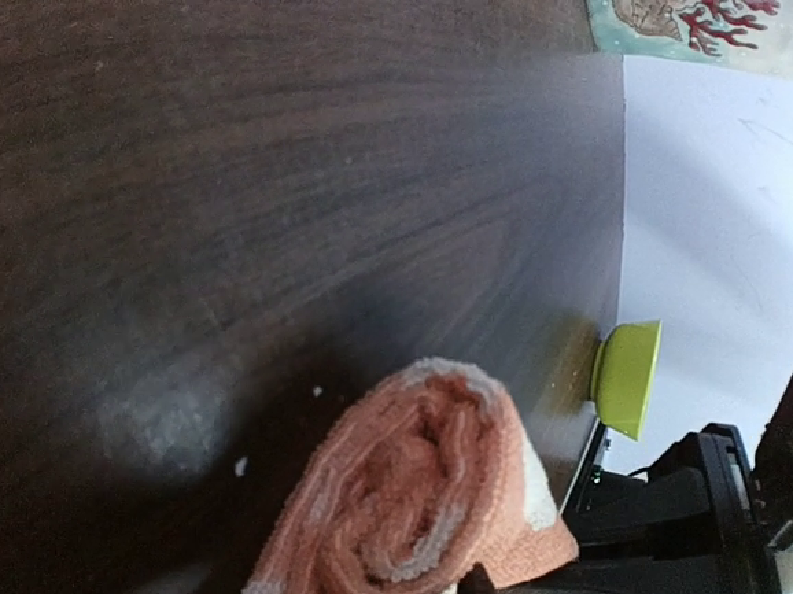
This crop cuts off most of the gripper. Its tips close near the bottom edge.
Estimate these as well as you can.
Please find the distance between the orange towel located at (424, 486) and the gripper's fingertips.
1.1 inches
